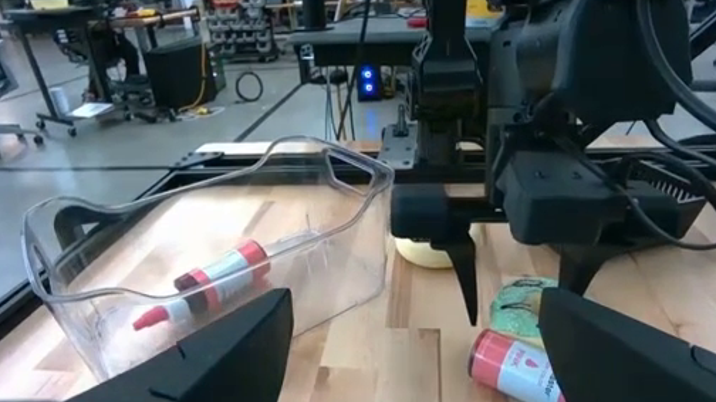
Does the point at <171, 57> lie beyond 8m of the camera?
No.

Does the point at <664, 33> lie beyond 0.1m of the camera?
Yes.

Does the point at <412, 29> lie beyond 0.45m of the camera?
Yes.

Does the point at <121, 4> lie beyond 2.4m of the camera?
Yes.

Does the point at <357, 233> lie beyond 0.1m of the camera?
Yes.

